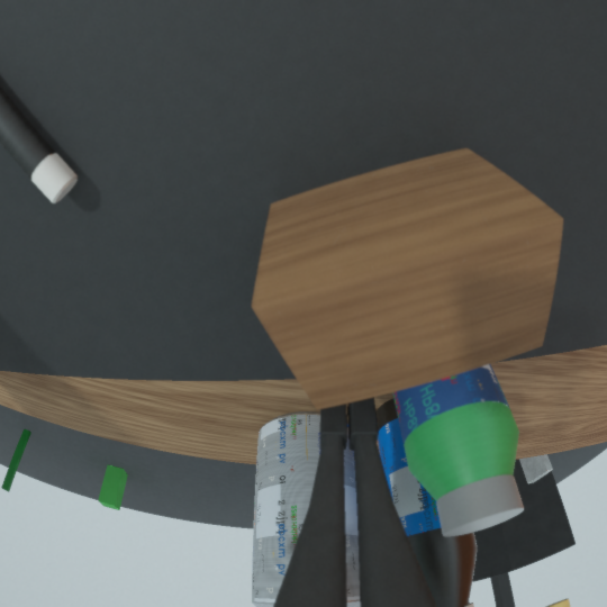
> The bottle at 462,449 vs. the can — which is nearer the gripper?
The bottle
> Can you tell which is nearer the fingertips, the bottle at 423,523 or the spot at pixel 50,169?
The bottle at 423,523
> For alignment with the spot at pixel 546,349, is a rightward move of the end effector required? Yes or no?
Yes
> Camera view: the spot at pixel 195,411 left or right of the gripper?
Left
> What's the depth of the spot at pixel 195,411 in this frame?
8.1 inches
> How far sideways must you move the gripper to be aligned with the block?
Right 0.3 inches
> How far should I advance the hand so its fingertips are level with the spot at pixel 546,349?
1.8 inches
